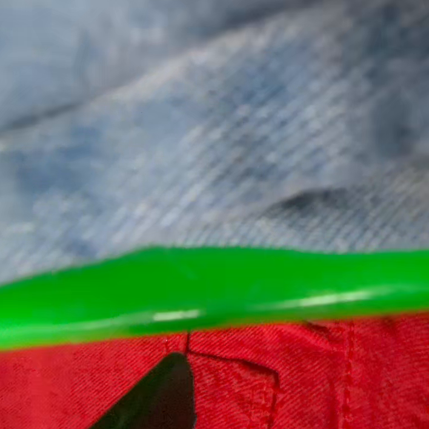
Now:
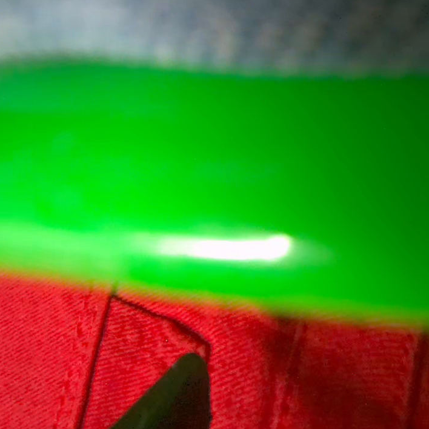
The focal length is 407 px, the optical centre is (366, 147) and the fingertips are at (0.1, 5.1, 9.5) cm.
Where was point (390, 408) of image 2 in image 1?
[426, 390]
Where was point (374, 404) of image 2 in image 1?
[413, 390]
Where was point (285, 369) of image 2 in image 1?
[341, 378]
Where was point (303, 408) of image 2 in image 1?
[360, 405]
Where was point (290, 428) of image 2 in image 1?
[353, 423]
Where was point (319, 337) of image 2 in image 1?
[363, 348]
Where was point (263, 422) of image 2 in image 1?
[331, 423]
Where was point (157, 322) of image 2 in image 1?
[228, 364]
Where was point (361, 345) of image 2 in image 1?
[396, 348]
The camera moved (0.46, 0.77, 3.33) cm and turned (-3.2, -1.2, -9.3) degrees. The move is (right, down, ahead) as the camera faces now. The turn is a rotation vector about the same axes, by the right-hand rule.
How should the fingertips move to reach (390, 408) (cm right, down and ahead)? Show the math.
In image 1: (426, 390)
Lens distortion: small
Corrected for the turn = (426, 390) rotated by (3.2, 1.2, 9.3) degrees = (396, 368)
Parallax in y = 368 - 408 = -40 px
Pixels from centre = 368 - 147 = 221 px
Depth = (focal length * move down - pixels from centre * move ahead) / parallax = (407 * 0.77 - 221 * 3.33) / (-40) = (313.39 - 735.93) / (-40) = -422.54 / (-40) = 10.6 cm
Right of the camera ≈ 0.6 cm
Down from the camera ≈ 6.3 cm
Offset = (right, down, depth) - fingertips = (0.6, 6.3, 10.6) - (0.1, 5.1, 9.5) = (0.5, 1.2, 1.1) cm
Between the fingers? maybe
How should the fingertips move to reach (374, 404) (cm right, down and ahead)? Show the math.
In image 1: (413, 390)
Lens distortion: small
Corrected for the turn = (413, 390) rotated by (3.2, 1.2, 9.3) degrees = (383, 365)
Parallax in y = 365 - 404 = -39 px
Pixels from centre = 365 - 147 = 218 px
Depth = (focal length * move down - pixels from centre * move ahead) / parallax = (407 * 0.77 - 218 * 3.33) / (-39) = (313.39 - 725.94) / (-39) = -412.55 / (-39) = 10.6 cm
Right of the camera ≈ 0.2 cm
Down from the camera ≈ 6.2 cm
Offset = (right, down, depth) - fingertips = (0.2, 6.2, 10.6) - (0.1, 5.1, 9.5) = (0.1, 1.1, 1.1) cm
Between the fingers? maybe
